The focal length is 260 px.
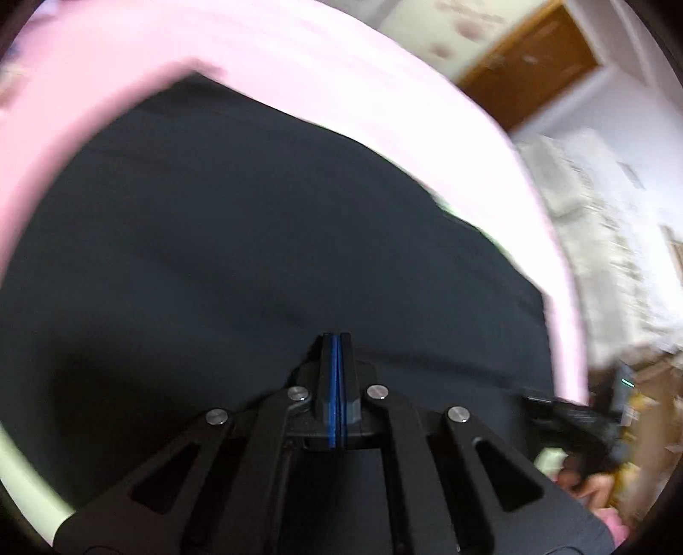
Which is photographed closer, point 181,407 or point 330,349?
point 181,407

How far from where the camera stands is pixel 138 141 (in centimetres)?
8.8

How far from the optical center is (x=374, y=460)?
0.09 meters

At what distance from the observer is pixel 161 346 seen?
0.07 meters

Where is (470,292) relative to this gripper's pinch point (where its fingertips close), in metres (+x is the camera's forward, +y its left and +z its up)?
(0.037, -0.093, 0.023)

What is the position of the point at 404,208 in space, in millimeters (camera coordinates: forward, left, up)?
(162, -43, 43)

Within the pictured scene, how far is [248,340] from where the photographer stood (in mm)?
92

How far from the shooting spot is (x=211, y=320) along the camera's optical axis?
87mm

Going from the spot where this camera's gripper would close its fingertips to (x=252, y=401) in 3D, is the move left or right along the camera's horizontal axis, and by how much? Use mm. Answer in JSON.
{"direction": "left", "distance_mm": 31}

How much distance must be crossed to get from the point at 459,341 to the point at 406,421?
0.10m

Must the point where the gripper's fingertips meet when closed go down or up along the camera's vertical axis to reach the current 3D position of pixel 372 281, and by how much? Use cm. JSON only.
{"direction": "up", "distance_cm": 3.2}

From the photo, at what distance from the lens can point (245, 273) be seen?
9.9 cm

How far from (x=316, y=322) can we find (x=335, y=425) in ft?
0.15

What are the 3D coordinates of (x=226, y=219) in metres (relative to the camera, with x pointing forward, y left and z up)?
(0.101, 0.047, 0.024)

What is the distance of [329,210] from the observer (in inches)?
5.13

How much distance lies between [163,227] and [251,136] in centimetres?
7.1

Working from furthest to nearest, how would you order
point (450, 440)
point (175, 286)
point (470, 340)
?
point (470, 340) > point (175, 286) > point (450, 440)

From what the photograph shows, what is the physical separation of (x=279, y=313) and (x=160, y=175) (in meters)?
0.08

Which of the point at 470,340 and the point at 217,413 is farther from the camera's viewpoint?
the point at 470,340

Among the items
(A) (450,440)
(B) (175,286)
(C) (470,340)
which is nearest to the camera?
(A) (450,440)

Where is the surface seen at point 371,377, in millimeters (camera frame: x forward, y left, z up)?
(90, -12, -37)

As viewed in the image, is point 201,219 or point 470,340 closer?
point 201,219

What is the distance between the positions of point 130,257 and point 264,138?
0.306 ft

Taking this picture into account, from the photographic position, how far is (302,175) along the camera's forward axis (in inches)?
5.10

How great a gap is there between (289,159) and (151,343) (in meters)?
0.11

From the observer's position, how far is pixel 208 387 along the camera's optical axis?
7.7cm

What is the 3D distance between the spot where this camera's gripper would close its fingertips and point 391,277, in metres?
0.04
